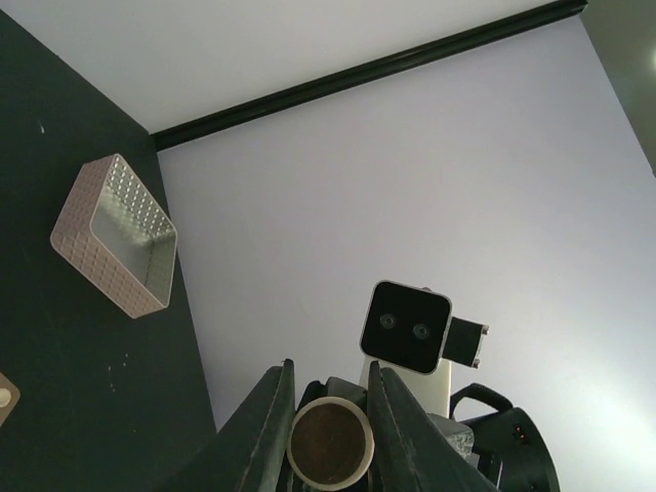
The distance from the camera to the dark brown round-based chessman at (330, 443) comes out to 7.6 cm.
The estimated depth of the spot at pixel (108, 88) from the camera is 71.1 cm.
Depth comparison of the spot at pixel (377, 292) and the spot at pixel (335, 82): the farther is the spot at pixel (335, 82).
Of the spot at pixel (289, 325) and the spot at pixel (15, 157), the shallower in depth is the spot at pixel (15, 157).
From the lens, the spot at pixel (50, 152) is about 50.4 cm away.
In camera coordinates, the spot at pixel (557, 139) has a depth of 80.3 cm.
